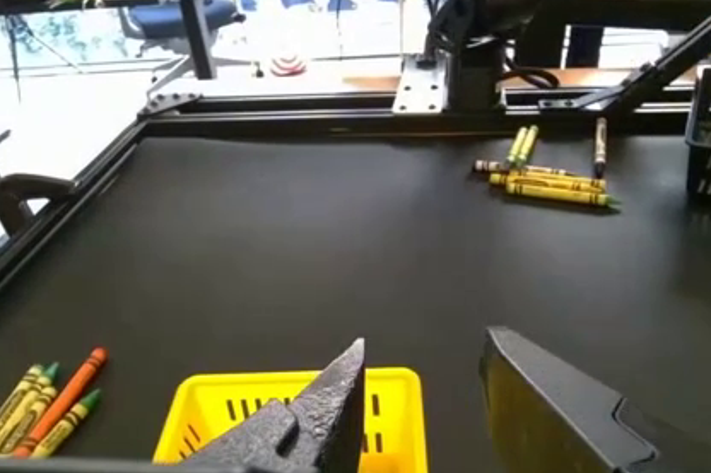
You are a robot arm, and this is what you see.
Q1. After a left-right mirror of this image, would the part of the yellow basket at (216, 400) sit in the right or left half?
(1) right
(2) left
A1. 1

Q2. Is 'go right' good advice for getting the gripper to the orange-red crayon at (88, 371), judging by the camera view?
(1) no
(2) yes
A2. 1

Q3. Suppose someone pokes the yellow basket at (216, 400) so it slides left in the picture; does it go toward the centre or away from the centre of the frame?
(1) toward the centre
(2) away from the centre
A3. 2

